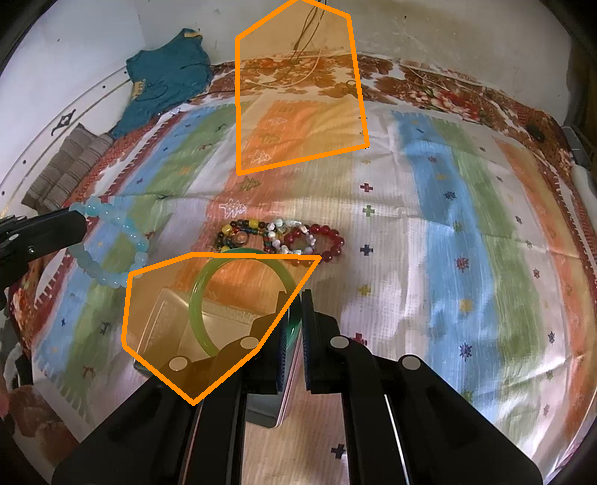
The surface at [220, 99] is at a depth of 59.9 centimeters.
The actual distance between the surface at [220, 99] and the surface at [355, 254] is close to 66.0 centimeters.
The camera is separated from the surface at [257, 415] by 17.1 centimeters.
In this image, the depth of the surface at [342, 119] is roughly 44.7 centimeters.
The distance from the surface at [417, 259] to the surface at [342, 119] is 35.4 centimeters.
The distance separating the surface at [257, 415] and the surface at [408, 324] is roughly 18.2 centimeters.
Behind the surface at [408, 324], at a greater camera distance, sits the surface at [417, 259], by 3.9 centimeters.
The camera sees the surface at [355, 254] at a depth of 27.2 centimeters.
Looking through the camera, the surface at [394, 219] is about 28.3 centimeters away.
